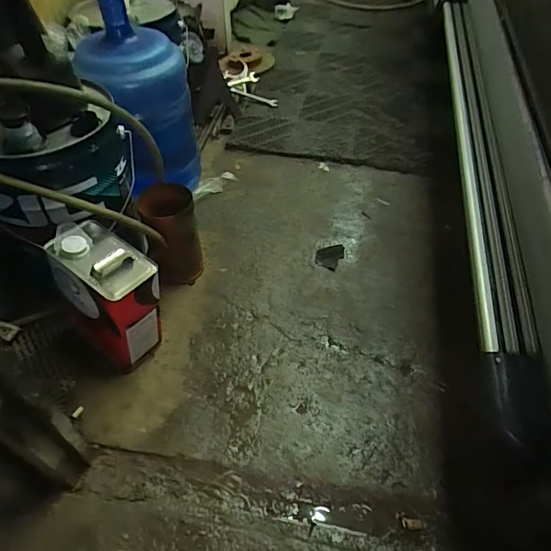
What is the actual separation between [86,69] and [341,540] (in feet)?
3.483

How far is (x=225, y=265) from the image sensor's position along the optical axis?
3.438 feet

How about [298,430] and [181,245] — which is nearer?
[298,430]

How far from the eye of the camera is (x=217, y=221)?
1134 mm

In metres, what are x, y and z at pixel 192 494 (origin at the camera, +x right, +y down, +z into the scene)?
(-0.141, 0.373, 0.732)

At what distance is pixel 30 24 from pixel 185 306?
22.72 inches

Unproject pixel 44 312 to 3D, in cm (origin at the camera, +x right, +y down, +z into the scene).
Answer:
(-47.2, 7.5, 87.5)

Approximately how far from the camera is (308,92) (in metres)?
1.627

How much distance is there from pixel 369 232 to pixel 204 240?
0.432 metres

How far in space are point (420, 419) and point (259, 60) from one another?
1456 mm

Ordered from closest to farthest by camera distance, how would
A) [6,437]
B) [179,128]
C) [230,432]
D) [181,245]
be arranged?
[6,437] < [230,432] < [181,245] < [179,128]

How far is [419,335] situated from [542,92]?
1.682 ft

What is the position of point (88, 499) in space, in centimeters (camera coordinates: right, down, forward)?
(-31.7, 37.9, 72.6)

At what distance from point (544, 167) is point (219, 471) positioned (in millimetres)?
730

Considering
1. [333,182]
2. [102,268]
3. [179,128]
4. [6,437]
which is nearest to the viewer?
[6,437]

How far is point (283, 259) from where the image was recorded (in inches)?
42.38

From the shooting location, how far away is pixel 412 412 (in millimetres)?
829

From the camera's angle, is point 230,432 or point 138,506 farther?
point 230,432

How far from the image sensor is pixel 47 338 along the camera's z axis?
35.40 inches

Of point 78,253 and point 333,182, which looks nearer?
point 78,253

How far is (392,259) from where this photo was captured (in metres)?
1.066

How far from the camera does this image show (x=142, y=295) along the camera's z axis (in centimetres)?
73.1

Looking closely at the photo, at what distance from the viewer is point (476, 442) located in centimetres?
74.6
